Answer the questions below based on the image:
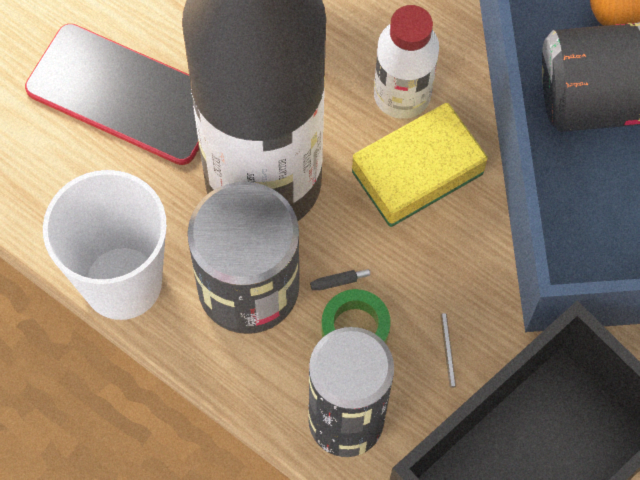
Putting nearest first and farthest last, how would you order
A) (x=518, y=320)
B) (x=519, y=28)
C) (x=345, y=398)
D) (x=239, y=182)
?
(x=345, y=398), (x=239, y=182), (x=518, y=320), (x=519, y=28)

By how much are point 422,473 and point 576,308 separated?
0.16 m

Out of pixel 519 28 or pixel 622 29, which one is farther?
pixel 519 28

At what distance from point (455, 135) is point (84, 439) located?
86.4cm

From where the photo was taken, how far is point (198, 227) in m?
1.00

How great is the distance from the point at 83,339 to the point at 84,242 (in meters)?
0.81

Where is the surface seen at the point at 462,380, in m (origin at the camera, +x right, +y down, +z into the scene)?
(0.102, 0.100, 1.074)

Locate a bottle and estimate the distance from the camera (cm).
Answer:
(406, 63), 107.7 cm

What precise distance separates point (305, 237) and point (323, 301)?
0.05m

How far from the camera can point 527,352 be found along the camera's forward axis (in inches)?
39.53

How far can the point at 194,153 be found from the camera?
1131 mm

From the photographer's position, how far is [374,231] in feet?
3.66

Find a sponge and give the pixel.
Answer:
(419, 164)

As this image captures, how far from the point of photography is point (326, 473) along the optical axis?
1.05 m

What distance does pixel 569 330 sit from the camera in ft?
3.42

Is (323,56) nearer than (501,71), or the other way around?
(323,56)

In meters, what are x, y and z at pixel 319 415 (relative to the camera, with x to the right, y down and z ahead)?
(0.000, 0.114, 0.979)

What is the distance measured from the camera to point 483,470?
3.433ft

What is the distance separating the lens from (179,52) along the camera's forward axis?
117.1cm
